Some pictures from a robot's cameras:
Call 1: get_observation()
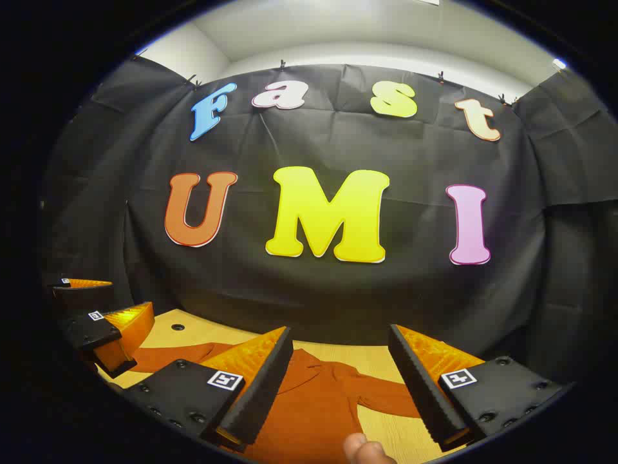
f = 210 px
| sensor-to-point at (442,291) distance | 0.56 meters |
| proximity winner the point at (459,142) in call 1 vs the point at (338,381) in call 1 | The point at (338,381) in call 1 |
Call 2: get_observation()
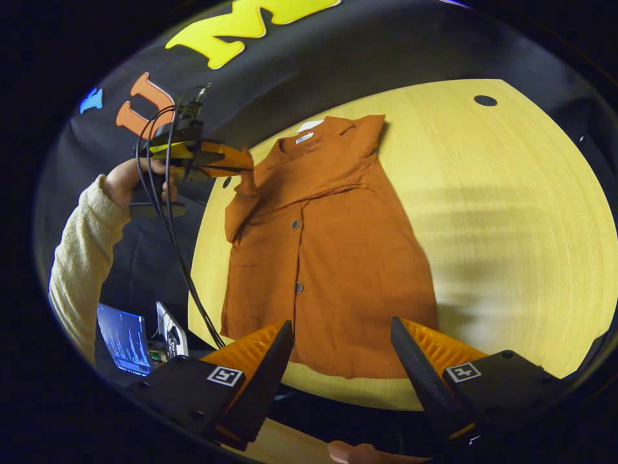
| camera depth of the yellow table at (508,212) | 0.18 meters |
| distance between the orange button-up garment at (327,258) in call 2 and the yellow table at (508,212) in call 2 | 0.29 meters |
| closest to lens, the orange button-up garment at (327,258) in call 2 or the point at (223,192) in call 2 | The orange button-up garment at (327,258) in call 2 |
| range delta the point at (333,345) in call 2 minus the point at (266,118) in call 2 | -0.29 meters |
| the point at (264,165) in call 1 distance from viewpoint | 0.68 meters |
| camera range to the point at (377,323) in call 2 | 0.25 meters |
